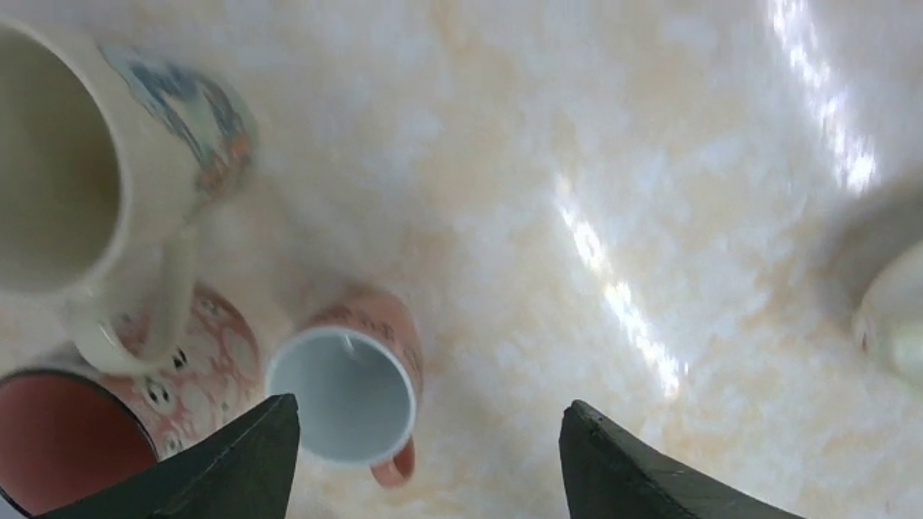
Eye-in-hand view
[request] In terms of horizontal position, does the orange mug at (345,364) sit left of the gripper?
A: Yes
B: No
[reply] A
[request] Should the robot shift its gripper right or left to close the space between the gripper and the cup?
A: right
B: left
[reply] B
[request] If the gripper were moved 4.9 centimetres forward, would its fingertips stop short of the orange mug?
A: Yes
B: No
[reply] A
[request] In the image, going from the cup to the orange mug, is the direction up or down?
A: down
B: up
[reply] A
